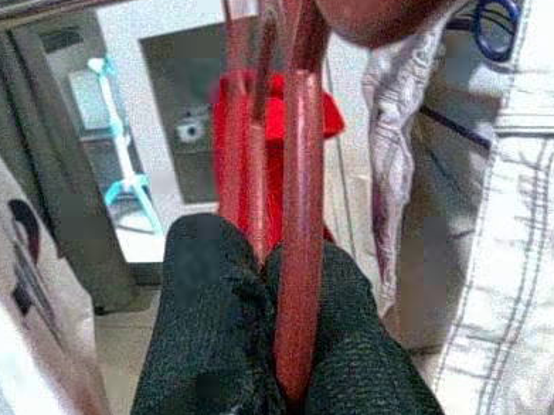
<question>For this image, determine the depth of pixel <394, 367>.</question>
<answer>6.5 cm.</answer>
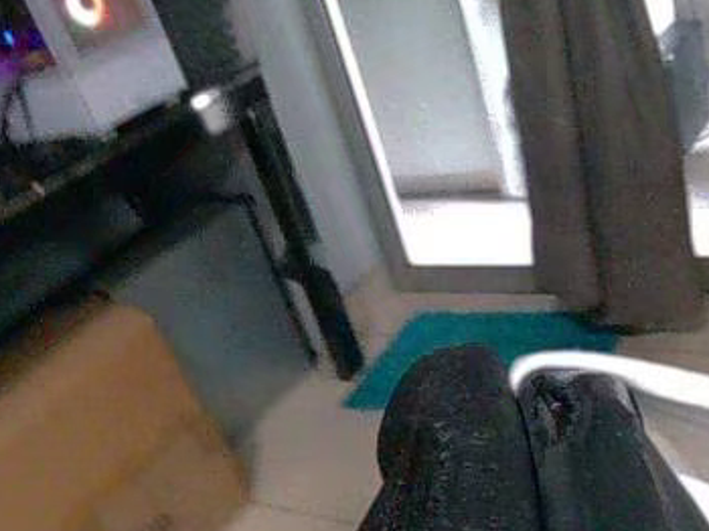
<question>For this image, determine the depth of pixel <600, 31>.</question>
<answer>120.4 cm.</answer>
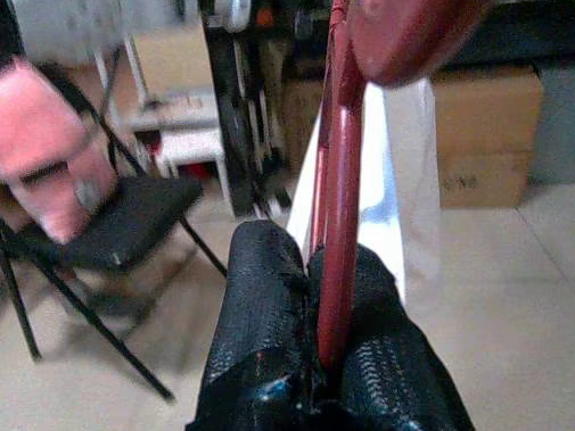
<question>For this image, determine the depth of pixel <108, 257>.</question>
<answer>88.9 cm.</answer>
